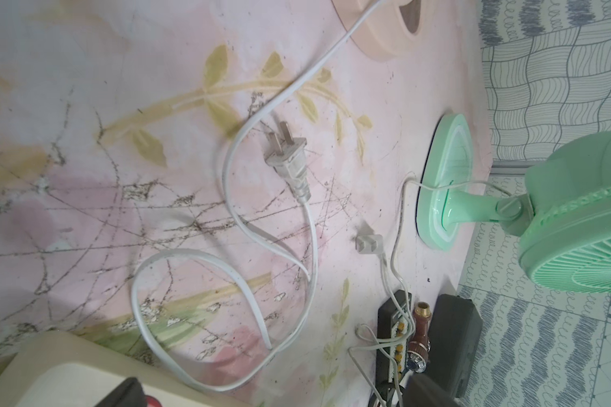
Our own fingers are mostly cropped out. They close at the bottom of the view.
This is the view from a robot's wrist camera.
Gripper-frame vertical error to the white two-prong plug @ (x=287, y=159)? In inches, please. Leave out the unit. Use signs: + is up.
1.8

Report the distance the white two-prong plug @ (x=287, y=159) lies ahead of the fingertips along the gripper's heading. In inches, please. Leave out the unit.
5.5

